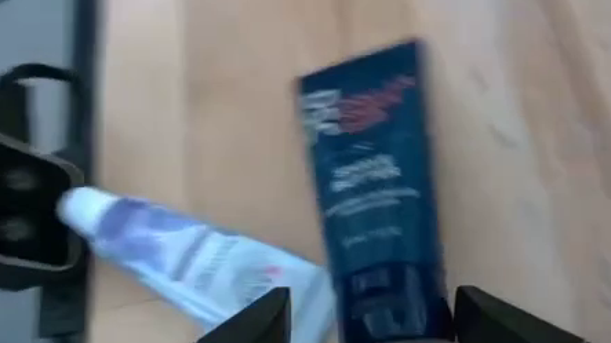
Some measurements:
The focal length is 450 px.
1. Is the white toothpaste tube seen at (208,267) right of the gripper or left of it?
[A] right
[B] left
B
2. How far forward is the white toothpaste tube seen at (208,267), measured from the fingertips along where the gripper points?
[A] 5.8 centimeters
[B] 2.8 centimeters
B
